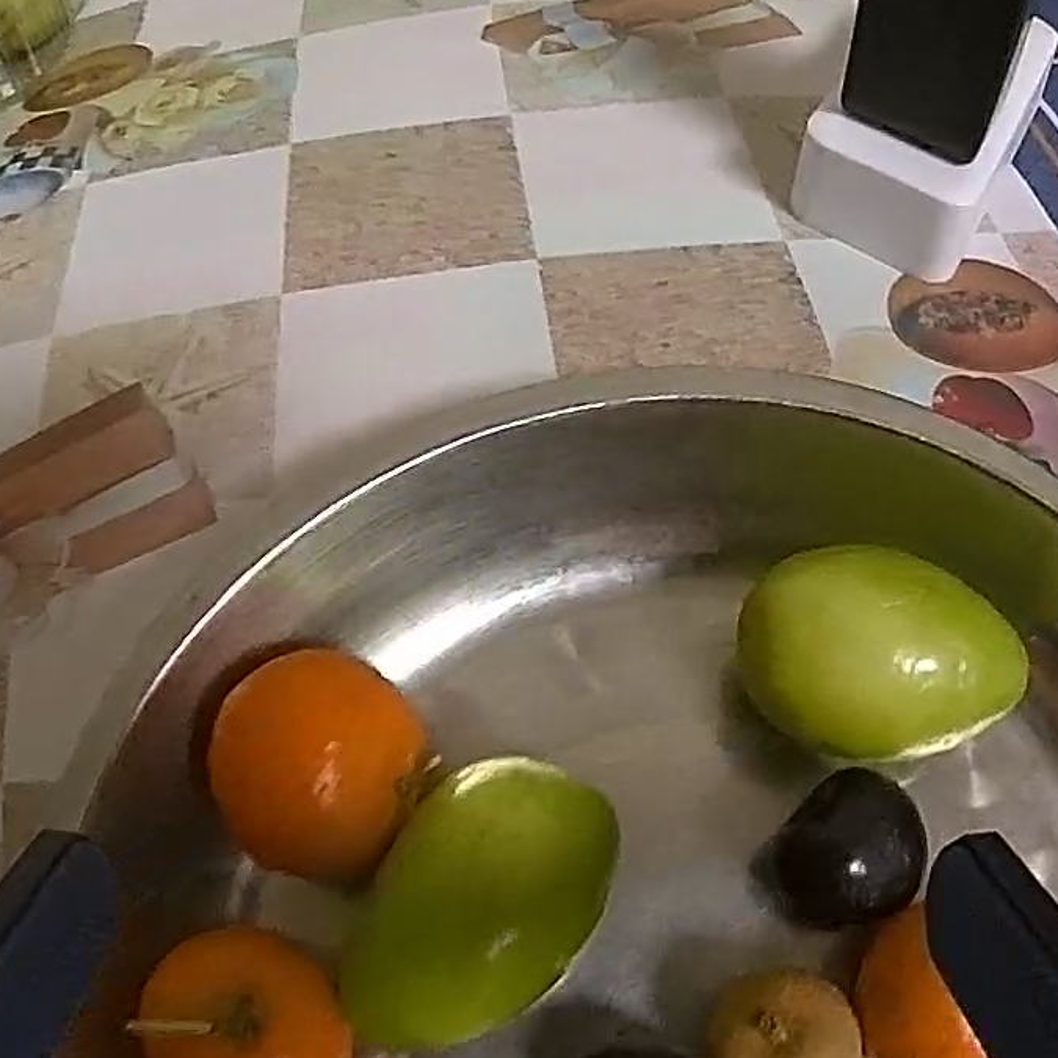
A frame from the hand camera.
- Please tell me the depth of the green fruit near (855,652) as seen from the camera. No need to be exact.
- around 6 in
